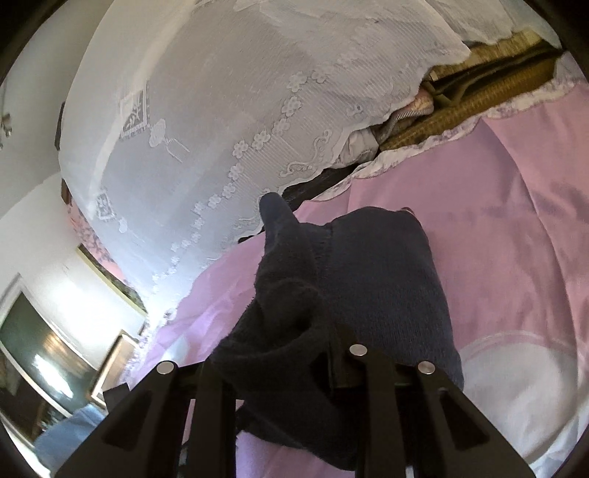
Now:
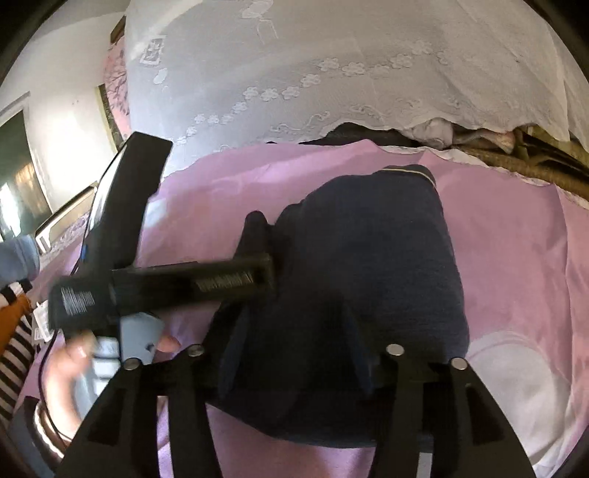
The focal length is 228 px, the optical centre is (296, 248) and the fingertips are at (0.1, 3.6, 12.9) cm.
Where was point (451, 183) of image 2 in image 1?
[389, 198]
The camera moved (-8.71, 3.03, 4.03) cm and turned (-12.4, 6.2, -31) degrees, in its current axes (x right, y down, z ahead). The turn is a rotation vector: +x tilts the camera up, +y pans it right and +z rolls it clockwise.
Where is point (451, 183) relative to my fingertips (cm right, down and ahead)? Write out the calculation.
In image 1: (389, 198)
Lens distortion: too large to triangulate
Depth ≈ 24.3 cm
Right of the camera ≈ 20.6 cm
Down from the camera ≈ -8.7 cm
Offset = (right, down, depth) - fingertips = (20.6, -8.7, 24.3) - (0.1, 3.6, 12.9) = (20.5, -12.3, 11.4) cm
Is that point where the fingertips would close? no
